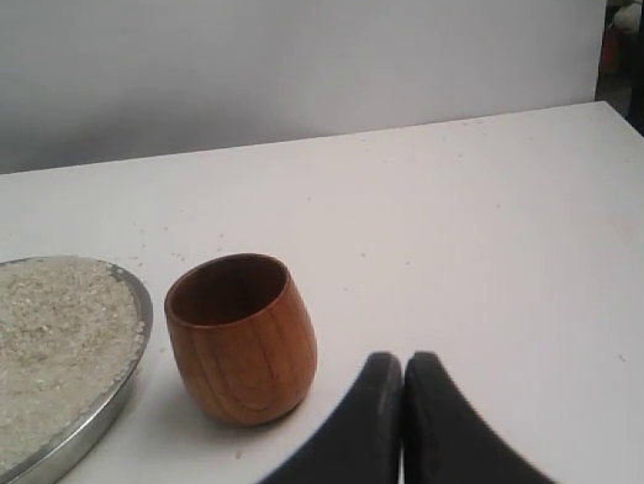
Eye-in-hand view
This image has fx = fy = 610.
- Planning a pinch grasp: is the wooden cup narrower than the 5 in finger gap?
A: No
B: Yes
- B: Yes
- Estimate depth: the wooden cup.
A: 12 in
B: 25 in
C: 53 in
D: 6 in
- A: 12 in
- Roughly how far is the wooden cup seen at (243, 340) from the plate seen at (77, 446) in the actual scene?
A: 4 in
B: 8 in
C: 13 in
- A: 4 in
